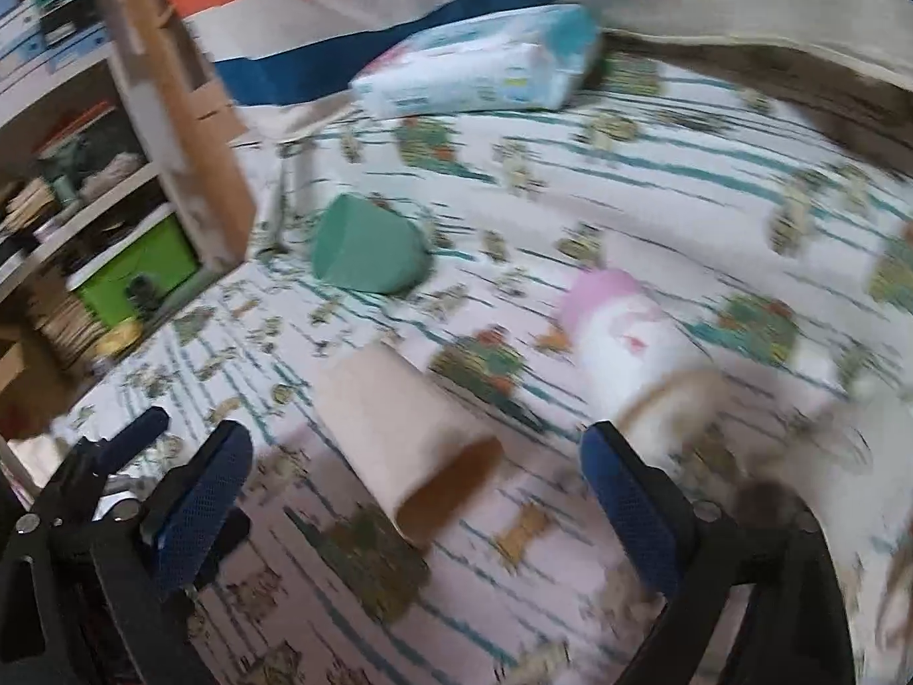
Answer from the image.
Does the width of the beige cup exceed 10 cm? No.
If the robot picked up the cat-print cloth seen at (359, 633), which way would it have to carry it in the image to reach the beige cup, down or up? Up.
